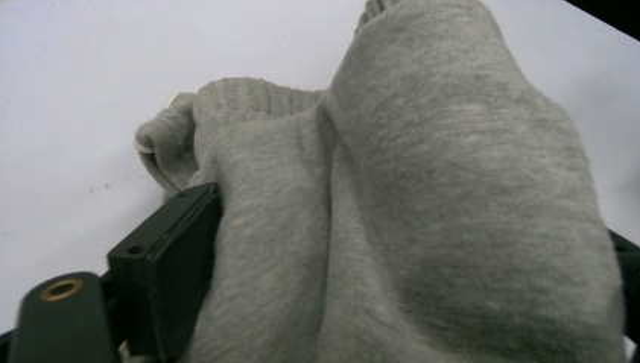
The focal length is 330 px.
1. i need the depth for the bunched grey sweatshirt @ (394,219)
I'd say 0.065 m.
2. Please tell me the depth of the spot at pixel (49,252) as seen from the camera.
Depth: 0.133 m.
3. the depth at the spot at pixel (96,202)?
Depth: 0.147 m.
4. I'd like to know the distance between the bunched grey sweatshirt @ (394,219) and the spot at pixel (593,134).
About 0.230 m, straight-line.
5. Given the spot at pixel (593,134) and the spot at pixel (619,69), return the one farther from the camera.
The spot at pixel (619,69) sits farther back.
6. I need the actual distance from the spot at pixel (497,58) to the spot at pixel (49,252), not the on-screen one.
Somewhere around 0.169 m.
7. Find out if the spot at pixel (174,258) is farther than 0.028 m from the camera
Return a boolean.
true
